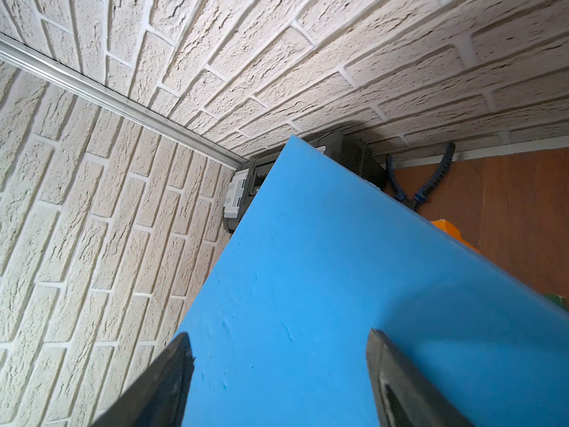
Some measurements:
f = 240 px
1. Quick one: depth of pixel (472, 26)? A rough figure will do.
244 mm
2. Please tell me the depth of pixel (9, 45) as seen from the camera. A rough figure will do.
474 mm
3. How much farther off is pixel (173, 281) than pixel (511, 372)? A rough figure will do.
609 mm
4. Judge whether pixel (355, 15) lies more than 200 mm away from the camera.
yes
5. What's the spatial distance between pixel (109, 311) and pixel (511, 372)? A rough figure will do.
745 mm
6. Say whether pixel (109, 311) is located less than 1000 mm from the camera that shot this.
yes
